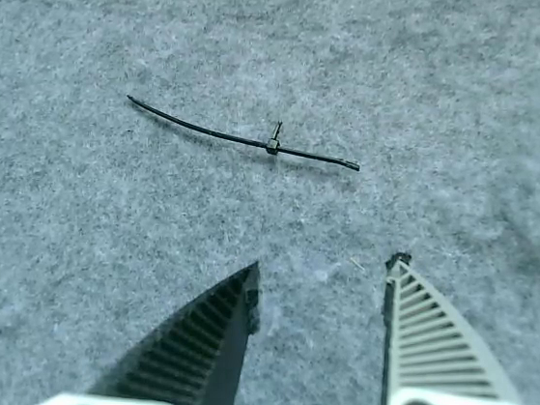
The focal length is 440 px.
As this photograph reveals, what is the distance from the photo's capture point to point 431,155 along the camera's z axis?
15.7 centimetres

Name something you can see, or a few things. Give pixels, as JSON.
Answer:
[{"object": "thin black cable tie", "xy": [272, 147]}]

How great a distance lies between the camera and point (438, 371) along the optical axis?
0.282ft

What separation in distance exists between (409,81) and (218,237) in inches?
3.70

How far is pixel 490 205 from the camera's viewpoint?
148mm

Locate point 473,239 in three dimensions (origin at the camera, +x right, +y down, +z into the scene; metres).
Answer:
(0.068, 0.012, 0.146)

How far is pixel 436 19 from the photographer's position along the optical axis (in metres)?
0.17

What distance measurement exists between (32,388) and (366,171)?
15.2 centimetres

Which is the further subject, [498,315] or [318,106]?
[318,106]

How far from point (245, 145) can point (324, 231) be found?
48 millimetres

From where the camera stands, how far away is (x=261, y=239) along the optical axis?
0.16 metres

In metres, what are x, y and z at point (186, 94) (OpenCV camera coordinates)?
(-0.036, -0.047, 0.191)

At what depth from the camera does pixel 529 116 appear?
15.3cm

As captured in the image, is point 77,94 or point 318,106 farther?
point 77,94

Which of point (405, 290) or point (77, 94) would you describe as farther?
point (77, 94)

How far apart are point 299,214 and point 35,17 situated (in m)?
0.18

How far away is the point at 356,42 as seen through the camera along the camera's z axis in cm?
17.8

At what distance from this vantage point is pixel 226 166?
176 millimetres
